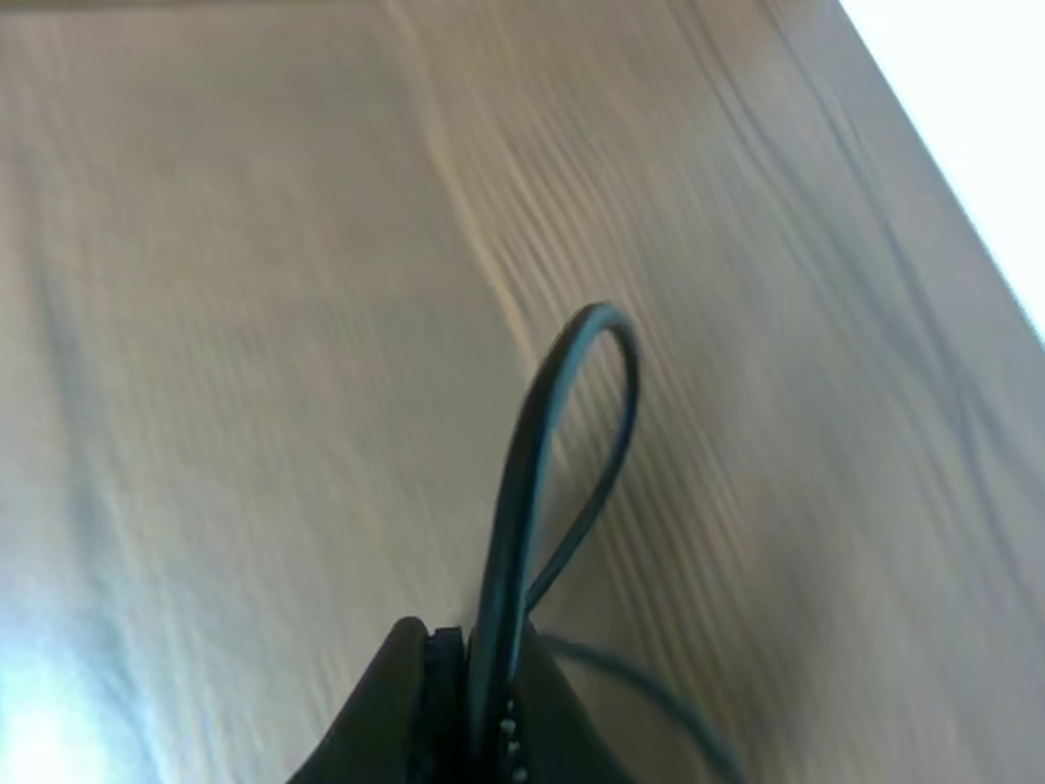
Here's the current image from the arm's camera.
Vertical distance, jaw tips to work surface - 20.0cm
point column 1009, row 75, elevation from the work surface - 6.0cm
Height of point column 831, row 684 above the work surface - 0.0cm
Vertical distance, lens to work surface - 29.8cm
